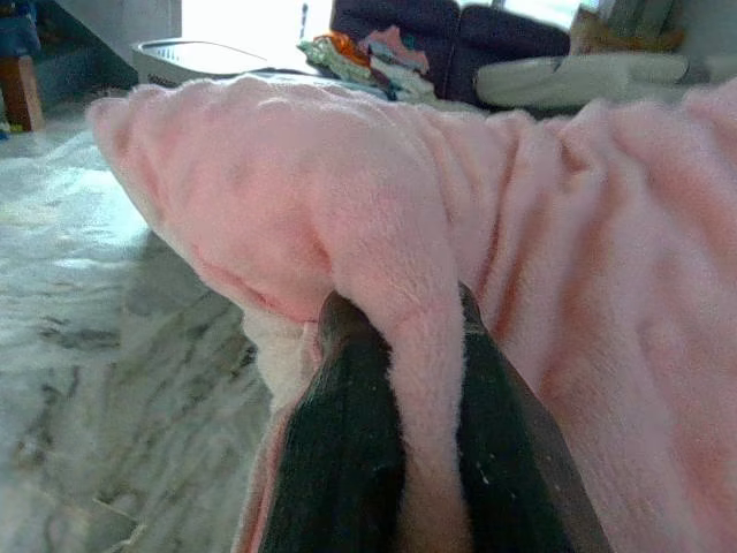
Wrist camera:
Query: Let me know the depth of pixel x=663, y=218. Round it.
Result: 5 inches
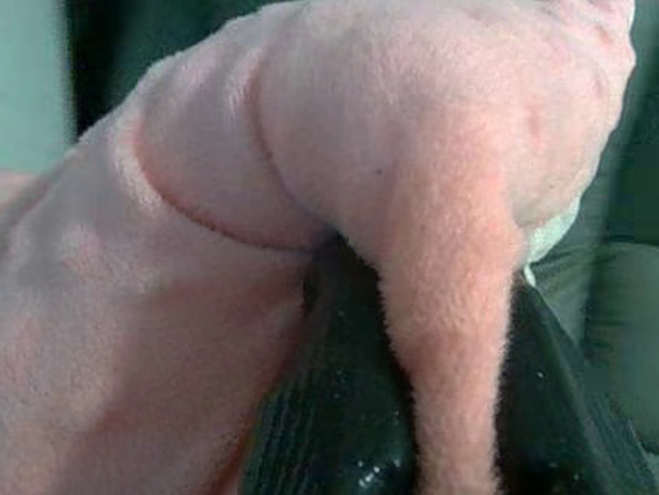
Query: Let me know the depth of pixel x=36, y=332. Round it.
Result: 4 inches
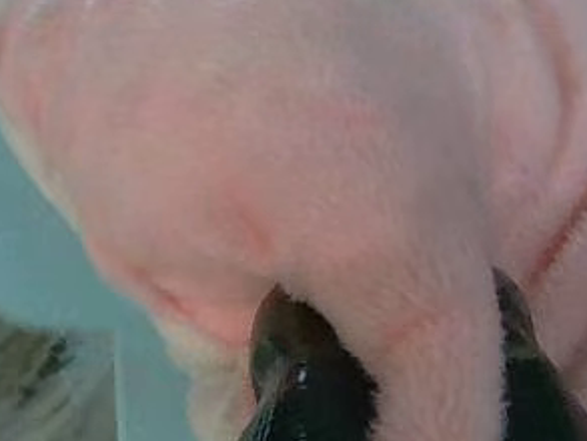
Query: Let me know the depth of pixel x=207, y=37. Round it.
Result: 4 inches
